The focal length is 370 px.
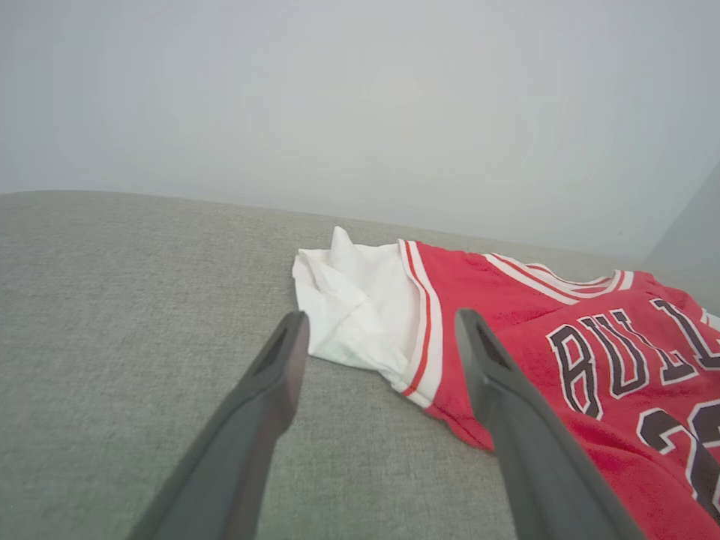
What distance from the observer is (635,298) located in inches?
10.17

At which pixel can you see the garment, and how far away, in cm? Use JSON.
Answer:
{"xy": [493, 292], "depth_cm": 28.6}

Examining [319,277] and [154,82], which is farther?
[154,82]

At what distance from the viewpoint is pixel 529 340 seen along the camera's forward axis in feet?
0.719

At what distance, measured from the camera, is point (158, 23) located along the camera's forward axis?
394mm

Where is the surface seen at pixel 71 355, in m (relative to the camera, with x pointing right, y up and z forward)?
(-0.151, -0.045, 0.199)

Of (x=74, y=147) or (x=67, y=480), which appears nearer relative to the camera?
(x=67, y=480)

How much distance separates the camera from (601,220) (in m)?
0.623

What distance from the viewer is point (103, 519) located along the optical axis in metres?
0.145

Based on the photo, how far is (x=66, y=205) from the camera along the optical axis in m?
0.311

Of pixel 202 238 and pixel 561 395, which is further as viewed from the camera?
pixel 202 238

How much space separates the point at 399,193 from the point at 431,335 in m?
0.366

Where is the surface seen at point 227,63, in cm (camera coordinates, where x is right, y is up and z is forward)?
(-15.5, 24.1, 42.6)

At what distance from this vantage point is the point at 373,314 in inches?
9.16

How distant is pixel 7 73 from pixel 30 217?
0.263 meters

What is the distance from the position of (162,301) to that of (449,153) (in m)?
0.423

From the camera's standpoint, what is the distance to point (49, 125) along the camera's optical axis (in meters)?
0.453

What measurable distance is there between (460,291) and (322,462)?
0.159m
